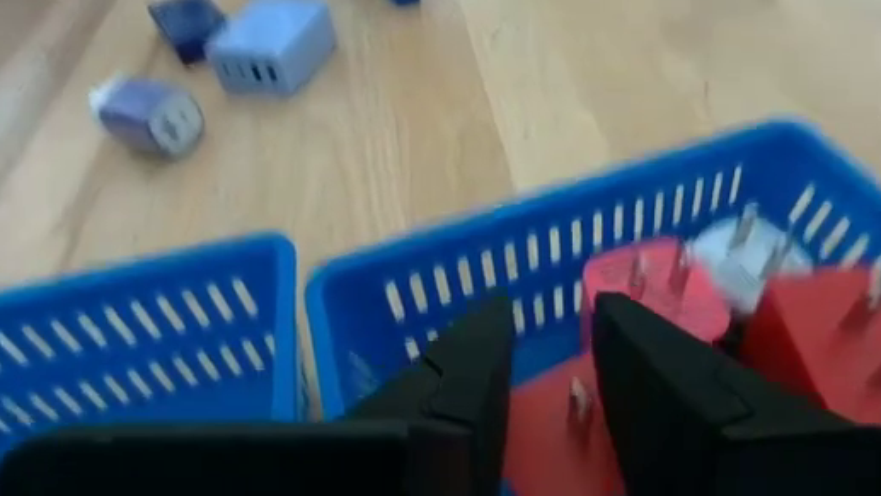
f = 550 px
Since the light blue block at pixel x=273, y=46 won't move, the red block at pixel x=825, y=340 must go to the left in the image to meet it.
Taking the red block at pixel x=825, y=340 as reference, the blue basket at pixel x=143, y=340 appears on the left side in the photo.
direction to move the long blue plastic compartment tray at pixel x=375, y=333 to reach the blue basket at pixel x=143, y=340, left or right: left
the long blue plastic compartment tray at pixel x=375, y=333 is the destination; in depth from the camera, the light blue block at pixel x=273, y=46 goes closer
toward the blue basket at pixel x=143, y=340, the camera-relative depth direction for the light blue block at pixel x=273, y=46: closer
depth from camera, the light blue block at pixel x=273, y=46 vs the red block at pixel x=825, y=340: farther
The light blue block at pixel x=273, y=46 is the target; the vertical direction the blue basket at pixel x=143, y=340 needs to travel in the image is up.
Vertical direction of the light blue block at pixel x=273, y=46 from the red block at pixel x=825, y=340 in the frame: up
